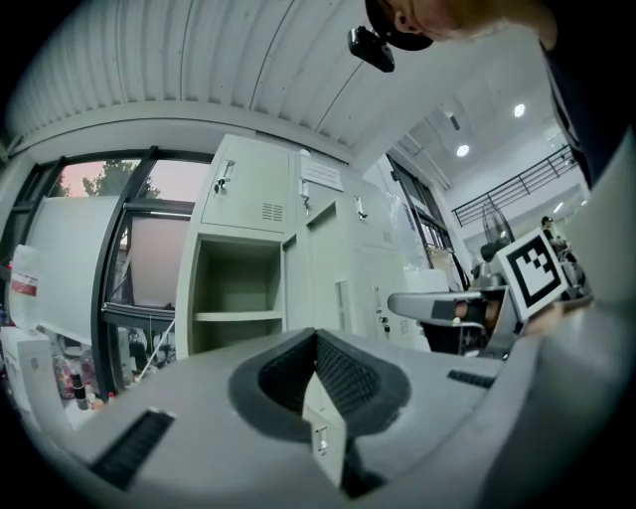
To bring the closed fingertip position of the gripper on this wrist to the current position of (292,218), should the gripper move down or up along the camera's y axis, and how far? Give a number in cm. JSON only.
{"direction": "up", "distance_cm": 17.8}

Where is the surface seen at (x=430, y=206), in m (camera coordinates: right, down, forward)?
(3.818, -1.633, 4.206)

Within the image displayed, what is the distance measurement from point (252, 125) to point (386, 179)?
194.4 centimetres

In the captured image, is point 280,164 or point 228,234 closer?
point 228,234

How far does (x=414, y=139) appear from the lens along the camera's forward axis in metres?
3.27

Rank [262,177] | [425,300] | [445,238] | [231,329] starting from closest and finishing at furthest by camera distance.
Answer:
[425,300], [262,177], [231,329], [445,238]

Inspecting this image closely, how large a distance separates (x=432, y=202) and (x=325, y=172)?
231.63 inches

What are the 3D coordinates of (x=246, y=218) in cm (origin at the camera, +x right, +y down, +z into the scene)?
(-21.1, -11.0, 42.1)

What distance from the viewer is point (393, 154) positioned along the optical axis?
11.760 ft

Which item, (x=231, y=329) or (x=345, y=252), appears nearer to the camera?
(x=345, y=252)

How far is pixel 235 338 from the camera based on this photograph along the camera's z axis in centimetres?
61.3

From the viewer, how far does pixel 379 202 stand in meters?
0.81

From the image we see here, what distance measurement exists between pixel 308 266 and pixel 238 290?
57.0cm

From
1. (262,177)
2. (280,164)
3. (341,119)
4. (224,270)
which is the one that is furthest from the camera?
(341,119)

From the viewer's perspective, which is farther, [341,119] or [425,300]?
[341,119]

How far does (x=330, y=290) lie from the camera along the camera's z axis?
25.8cm

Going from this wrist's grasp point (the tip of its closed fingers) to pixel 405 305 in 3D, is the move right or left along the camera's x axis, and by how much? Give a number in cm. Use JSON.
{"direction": "right", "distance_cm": 9.1}

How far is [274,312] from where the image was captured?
1.238ft

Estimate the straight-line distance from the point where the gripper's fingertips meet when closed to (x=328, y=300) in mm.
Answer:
151

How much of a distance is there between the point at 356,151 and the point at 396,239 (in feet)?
4.57

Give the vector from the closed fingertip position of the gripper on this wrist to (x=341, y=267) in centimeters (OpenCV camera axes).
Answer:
(3.2, -3.2, 13.2)

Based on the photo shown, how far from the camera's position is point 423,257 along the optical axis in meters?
1.86

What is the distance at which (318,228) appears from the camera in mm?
317

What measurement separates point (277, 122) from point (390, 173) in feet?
6.49

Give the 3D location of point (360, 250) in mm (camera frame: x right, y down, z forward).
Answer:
(178, -20, 604)

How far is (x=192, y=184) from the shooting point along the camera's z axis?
1.07 m

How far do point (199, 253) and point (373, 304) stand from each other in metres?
0.61
